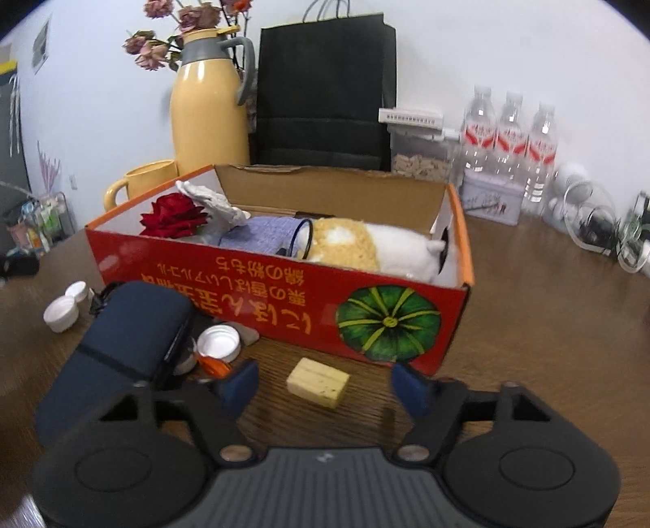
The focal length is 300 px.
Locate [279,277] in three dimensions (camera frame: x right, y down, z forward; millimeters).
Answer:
(-27, -9, 171)

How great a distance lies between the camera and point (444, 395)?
3.24 inches

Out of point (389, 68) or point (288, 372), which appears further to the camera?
point (389, 68)

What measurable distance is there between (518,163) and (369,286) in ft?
1.580

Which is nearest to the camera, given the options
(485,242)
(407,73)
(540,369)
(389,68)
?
(540,369)

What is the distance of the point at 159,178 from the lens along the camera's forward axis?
0.419m

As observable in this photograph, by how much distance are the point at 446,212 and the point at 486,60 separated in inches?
16.10

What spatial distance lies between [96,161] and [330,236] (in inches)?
54.30

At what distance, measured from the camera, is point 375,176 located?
13.34 inches

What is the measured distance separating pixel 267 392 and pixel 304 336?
4.4cm

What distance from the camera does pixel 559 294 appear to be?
26.2cm

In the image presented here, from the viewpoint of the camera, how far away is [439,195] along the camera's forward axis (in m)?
0.326

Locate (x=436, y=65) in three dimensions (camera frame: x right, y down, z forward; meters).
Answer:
(0.212, -0.437, 0.429)

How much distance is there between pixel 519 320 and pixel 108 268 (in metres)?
0.388

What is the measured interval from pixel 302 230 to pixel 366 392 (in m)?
0.130

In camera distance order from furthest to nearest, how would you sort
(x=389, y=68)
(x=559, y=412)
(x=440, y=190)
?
(x=389, y=68), (x=440, y=190), (x=559, y=412)

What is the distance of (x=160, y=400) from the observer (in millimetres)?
76

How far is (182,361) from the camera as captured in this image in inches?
6.76

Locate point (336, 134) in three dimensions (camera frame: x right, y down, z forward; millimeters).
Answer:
(17, -280, 481)

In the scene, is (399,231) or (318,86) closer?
(399,231)

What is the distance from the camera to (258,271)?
0.568 feet

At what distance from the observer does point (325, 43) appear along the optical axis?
0.393 meters

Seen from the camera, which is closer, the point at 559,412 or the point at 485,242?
the point at 559,412
